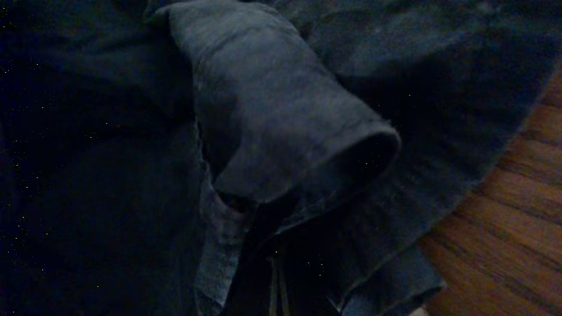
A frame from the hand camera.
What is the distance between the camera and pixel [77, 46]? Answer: 22 cm.
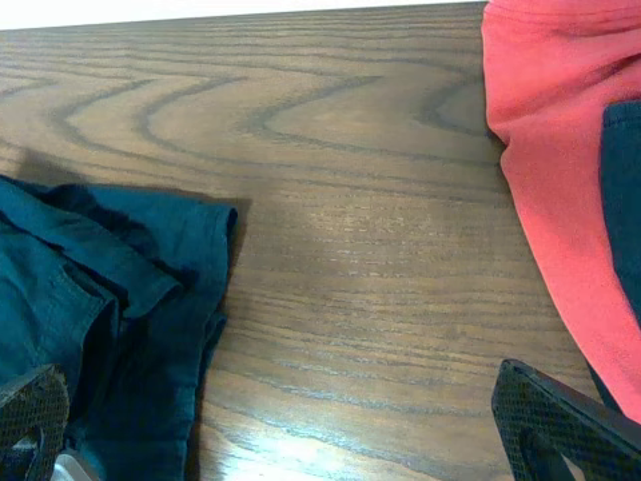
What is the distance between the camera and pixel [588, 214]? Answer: 27 cm.
